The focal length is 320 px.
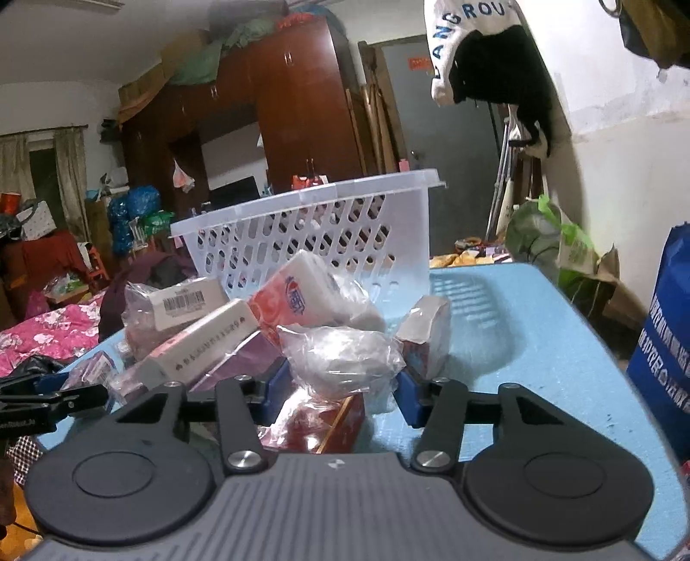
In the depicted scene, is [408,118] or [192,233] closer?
[192,233]

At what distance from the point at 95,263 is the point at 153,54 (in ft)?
8.480

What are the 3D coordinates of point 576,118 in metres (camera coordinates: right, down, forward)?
(0.776, -0.562, 0.742)

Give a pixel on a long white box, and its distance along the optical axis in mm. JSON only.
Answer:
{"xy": [203, 341], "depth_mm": 161}

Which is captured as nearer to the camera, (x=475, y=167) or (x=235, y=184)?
(x=475, y=167)

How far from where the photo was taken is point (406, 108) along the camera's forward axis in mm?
2330

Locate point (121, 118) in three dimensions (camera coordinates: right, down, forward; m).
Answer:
(-2.598, -2.004, 2.728)

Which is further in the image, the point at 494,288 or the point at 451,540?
the point at 494,288

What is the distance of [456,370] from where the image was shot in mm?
204

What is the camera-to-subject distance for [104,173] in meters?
2.943

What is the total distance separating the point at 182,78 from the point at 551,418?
137.89 inches

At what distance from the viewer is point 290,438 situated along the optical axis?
12.8cm

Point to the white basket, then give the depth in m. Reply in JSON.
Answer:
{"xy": [319, 233], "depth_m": 0.278}

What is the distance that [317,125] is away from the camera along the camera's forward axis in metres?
2.287

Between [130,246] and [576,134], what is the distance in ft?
11.701

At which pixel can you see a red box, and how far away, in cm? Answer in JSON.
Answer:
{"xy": [321, 425], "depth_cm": 12.9}

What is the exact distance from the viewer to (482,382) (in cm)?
18.5

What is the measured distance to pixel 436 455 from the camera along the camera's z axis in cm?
5.8

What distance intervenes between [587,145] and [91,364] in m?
1.236

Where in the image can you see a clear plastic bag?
(345, 360)

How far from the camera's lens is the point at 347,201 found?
25.6 centimetres

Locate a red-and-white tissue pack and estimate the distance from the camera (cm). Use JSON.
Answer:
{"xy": [302, 298], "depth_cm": 21.2}
